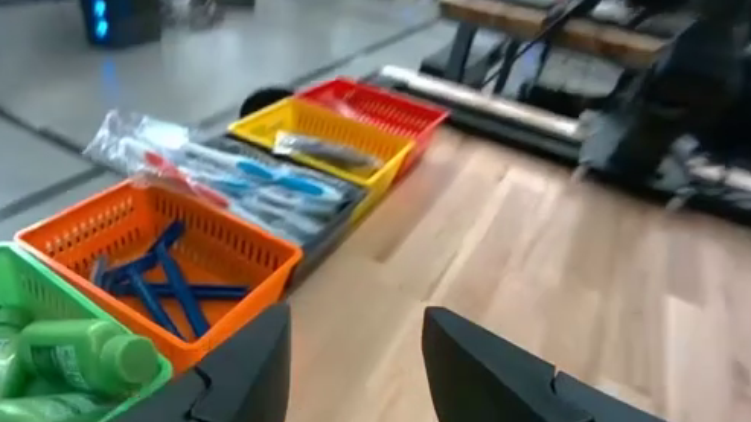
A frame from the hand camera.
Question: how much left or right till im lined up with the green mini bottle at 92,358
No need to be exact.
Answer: 12 centimetres left to line up with the green mini bottle at 92,358.

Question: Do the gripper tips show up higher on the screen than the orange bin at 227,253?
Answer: No.

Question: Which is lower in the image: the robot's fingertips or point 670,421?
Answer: Point 670,421 is lower in the image.

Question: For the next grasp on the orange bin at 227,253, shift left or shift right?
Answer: Left, as far as I can tell.

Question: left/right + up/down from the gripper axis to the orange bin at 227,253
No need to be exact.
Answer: To center the orange bin at 227,253 on the tool axis, the gripper moves 8 centimetres left and 7 centimetres down.

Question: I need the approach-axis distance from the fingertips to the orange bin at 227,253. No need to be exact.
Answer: 25 centimetres from the fingertips.

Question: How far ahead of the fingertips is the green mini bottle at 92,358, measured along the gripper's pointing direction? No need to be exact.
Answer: That'd be 11 centimetres.

